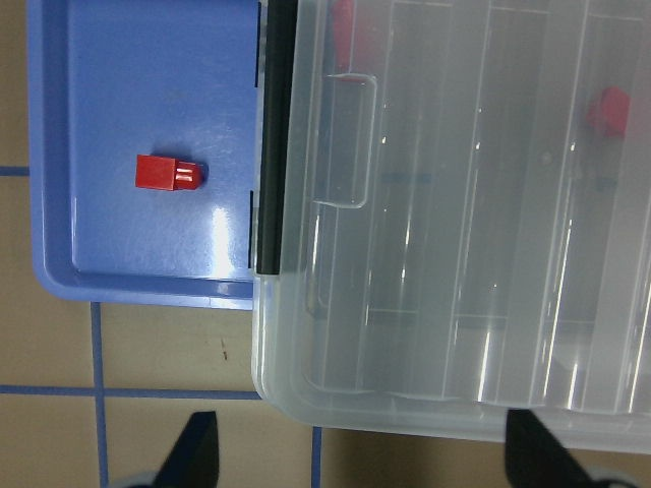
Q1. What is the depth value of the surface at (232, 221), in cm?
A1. 48.3 cm, roughly.

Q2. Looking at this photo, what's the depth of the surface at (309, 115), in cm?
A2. Close to 30.6 cm.

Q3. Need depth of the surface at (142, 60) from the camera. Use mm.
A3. It's about 461 mm away.

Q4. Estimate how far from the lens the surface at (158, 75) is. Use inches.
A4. Maybe 18.2 in.

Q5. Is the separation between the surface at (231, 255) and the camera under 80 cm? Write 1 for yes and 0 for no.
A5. 1

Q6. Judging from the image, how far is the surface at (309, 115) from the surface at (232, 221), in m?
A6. About 0.206 m, straight-line.

